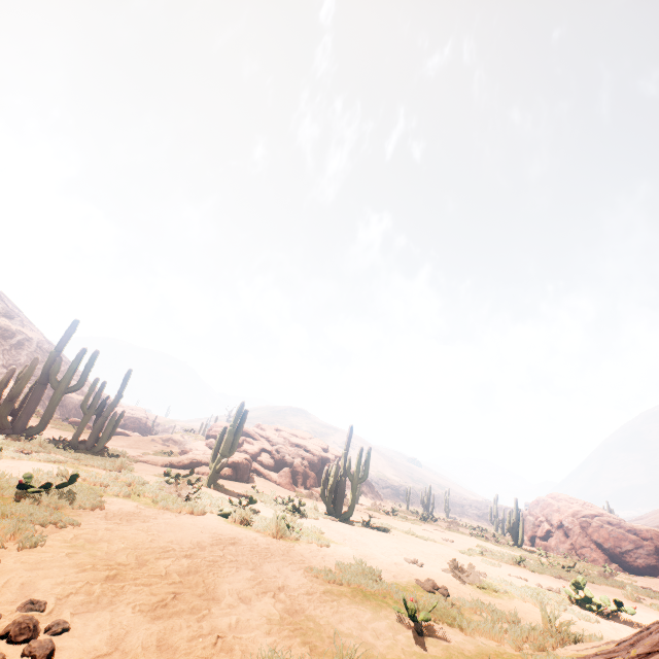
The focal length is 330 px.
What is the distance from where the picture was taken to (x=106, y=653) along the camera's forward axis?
222 centimetres

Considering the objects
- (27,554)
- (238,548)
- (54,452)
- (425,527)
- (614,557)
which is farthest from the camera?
(614,557)

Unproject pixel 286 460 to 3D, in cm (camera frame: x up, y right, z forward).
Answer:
(-991, -323, 2488)

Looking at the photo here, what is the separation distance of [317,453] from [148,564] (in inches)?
897

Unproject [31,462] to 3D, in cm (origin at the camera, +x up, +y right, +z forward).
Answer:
(-324, -724, 800)

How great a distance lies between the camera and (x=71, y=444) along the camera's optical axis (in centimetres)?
1369

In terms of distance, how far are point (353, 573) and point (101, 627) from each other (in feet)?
13.6

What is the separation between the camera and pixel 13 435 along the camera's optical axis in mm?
14070

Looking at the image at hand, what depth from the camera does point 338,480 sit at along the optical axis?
1476 centimetres

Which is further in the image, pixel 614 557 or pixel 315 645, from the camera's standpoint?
pixel 614 557

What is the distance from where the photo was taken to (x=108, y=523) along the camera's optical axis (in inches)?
204

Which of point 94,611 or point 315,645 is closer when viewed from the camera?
point 94,611

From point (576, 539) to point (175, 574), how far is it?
1322 inches

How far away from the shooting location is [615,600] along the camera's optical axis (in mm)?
7094

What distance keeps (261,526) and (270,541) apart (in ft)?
3.16

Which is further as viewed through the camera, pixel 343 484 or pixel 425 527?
pixel 425 527

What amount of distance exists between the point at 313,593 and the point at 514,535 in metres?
23.3

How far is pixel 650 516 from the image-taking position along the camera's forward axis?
5903 centimetres

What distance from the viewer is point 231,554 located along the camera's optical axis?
5160mm

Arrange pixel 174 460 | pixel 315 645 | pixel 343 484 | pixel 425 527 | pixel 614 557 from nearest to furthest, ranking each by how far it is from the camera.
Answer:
pixel 315 645, pixel 343 484, pixel 174 460, pixel 425 527, pixel 614 557

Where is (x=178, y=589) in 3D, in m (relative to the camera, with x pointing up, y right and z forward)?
(-2.72, -1.58, 3.44)

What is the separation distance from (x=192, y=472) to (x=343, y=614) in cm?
914

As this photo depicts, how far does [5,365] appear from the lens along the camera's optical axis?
118 feet
